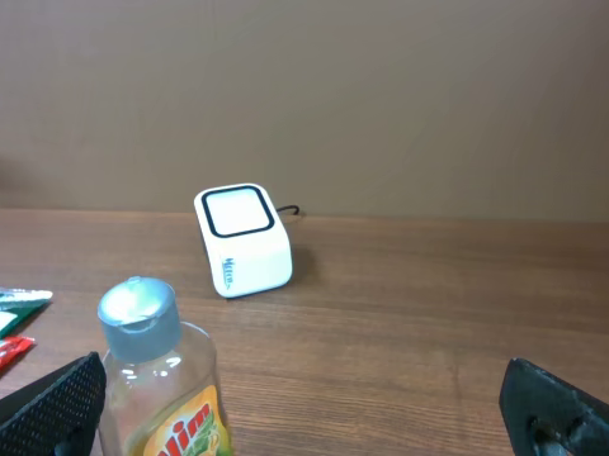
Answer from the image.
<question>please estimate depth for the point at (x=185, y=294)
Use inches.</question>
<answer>18.3 in</answer>
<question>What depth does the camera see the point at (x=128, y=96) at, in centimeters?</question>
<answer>60.3 cm</answer>
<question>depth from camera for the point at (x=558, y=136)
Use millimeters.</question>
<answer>537 mm</answer>
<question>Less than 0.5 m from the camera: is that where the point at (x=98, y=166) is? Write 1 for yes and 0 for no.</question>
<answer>0</answer>
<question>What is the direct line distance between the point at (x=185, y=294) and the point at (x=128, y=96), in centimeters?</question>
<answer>32.8 cm</answer>
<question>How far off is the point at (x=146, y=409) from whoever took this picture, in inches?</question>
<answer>7.0 in</answer>
